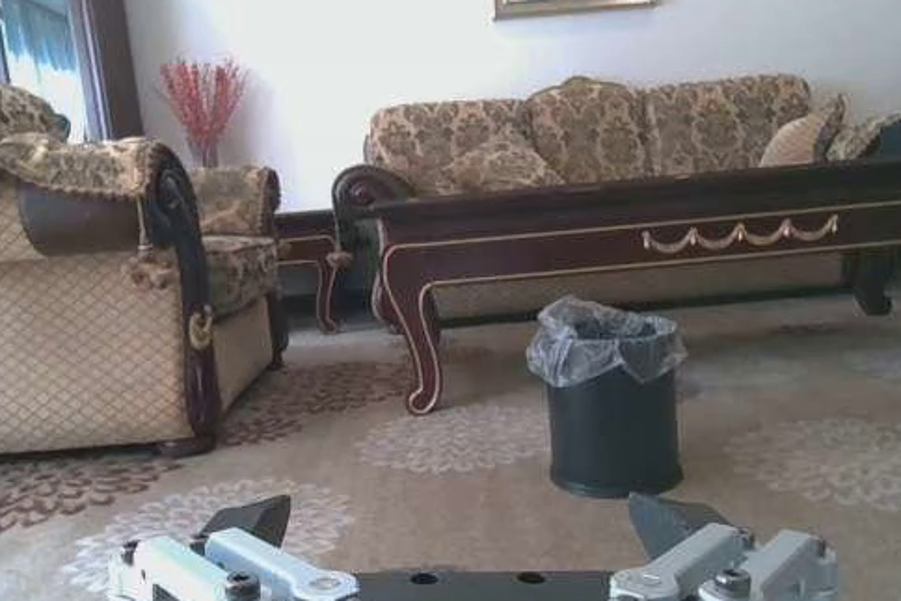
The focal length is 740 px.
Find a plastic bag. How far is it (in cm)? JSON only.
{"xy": [589, 348], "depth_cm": 116.1}
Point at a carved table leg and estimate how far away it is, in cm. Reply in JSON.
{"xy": [874, 267], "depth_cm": 241.6}
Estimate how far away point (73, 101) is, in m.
3.341
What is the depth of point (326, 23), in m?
3.605
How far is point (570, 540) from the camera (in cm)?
107.0
